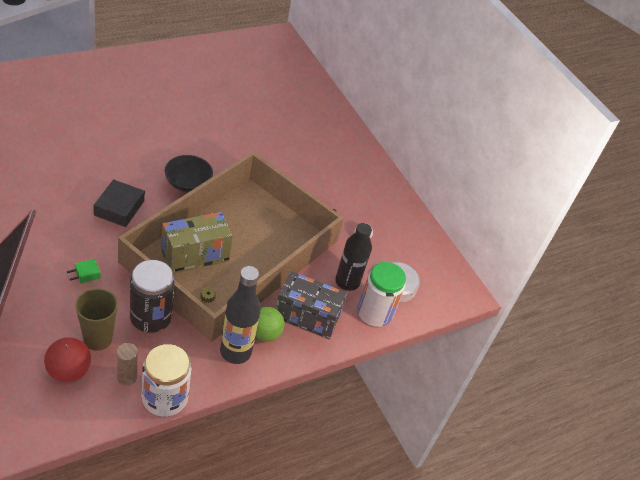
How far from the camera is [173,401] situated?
1401 millimetres

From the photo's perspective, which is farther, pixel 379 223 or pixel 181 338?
pixel 379 223

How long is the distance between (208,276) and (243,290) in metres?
0.274

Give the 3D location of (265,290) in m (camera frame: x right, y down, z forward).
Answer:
(-0.106, 0.099, 1.618)

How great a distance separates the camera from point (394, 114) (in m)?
1.930

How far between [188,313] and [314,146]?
597mm

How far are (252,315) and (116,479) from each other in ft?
2.976

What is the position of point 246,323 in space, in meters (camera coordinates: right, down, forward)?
(-0.128, 0.145, 1.440)

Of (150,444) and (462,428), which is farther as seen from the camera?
(462,428)

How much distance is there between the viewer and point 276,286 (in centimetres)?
165.3

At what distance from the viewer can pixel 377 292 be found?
1570mm

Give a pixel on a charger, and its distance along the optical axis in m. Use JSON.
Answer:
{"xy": [86, 271], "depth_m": 1.585}

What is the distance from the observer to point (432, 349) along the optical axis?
2030 mm

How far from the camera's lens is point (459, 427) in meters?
2.373

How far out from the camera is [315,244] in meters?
1.687

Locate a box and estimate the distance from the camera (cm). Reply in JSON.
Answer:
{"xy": [310, 304], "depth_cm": 156.2}

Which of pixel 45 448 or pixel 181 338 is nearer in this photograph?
pixel 45 448

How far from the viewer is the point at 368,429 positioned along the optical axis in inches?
91.23

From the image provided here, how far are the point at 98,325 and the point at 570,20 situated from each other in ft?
10.644
